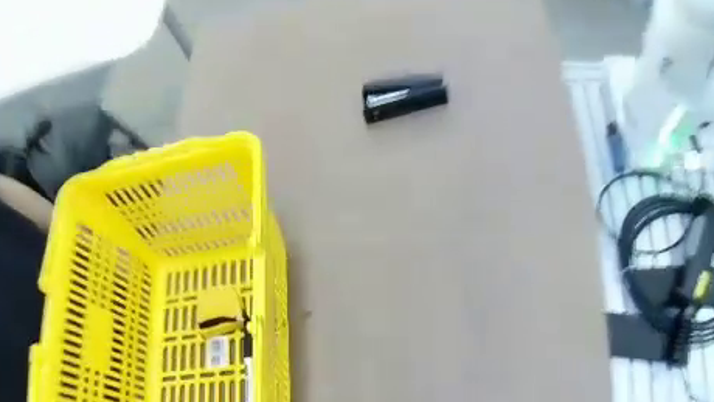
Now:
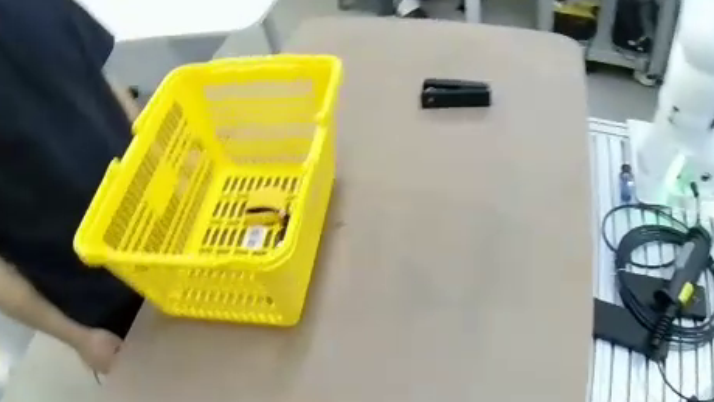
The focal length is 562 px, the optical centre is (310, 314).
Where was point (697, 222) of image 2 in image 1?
[703, 185]
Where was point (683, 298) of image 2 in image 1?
[700, 293]
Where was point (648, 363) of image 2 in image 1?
[670, 376]
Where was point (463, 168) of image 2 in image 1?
[433, 203]
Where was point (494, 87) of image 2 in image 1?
[449, 77]
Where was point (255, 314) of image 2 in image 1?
out of view
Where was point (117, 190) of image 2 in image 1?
[50, 376]
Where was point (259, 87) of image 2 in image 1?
[170, 180]
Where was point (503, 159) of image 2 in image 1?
[478, 178]
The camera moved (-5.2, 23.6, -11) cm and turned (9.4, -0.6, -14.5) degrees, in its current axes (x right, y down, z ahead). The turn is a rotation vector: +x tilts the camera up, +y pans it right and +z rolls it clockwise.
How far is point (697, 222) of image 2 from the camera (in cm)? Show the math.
In image 1: (703, 185)
Lens distortion: too large to triangulate
Depth by eye ≈ 82.1 cm
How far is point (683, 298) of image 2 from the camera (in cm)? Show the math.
In image 1: (700, 293)
Lens distortion: too large to triangulate
Depth by eye ≈ 73.2 cm
